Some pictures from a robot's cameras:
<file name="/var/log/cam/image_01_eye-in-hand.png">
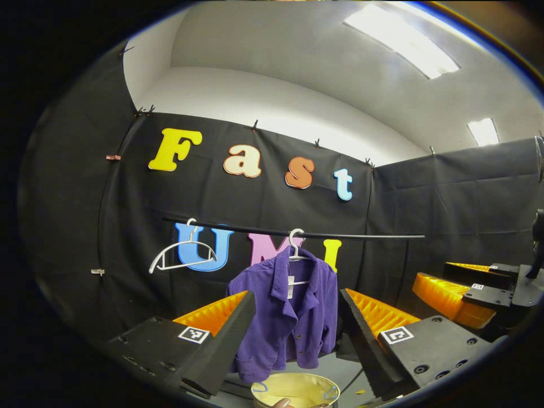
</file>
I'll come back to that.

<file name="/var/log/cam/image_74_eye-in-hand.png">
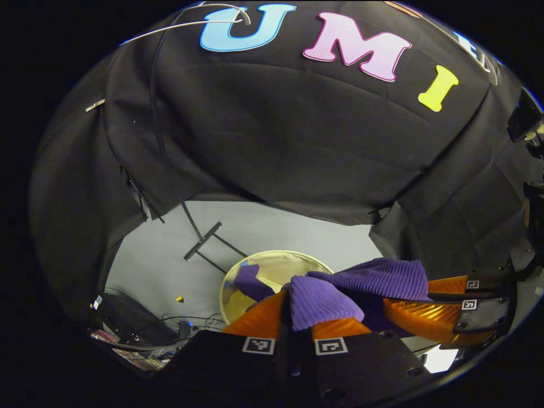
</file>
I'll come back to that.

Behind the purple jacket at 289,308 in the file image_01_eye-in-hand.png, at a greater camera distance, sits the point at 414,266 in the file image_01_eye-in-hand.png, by 11.9 inches.
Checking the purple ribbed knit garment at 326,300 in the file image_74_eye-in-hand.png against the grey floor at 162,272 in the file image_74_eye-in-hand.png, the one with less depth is the purple ribbed knit garment.
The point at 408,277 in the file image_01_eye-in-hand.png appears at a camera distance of 28.4 inches.
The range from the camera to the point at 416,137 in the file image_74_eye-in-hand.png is 18.8 inches.
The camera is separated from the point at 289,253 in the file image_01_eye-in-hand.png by 19.7 inches.
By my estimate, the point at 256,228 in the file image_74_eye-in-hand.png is 38.7 inches from the camera.
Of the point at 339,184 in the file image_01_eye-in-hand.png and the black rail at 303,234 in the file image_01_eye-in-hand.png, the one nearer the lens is the black rail at 303,234 in the file image_01_eye-in-hand.png.
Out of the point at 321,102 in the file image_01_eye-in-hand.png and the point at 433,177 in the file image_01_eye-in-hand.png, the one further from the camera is the point at 321,102 in the file image_01_eye-in-hand.png.
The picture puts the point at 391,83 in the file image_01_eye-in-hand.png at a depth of 53.5 inches.
